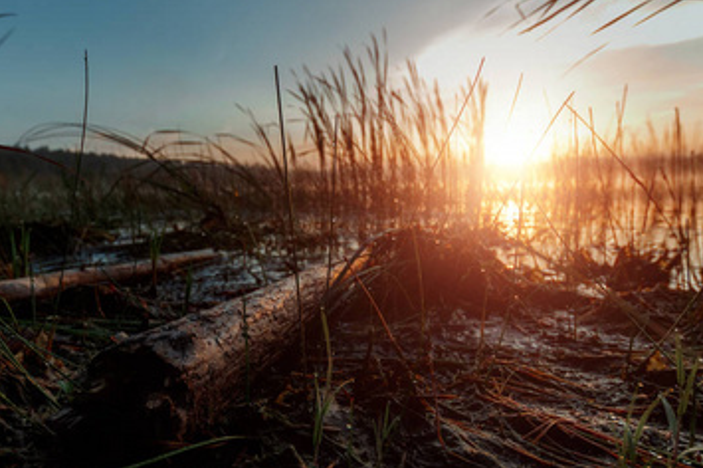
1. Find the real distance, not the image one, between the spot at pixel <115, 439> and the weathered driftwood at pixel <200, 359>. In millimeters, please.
192 millimeters.
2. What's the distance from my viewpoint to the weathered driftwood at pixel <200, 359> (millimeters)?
868 millimeters.
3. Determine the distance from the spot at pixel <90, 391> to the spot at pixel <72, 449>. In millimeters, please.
106 millimeters.
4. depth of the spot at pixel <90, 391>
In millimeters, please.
795 millimeters.
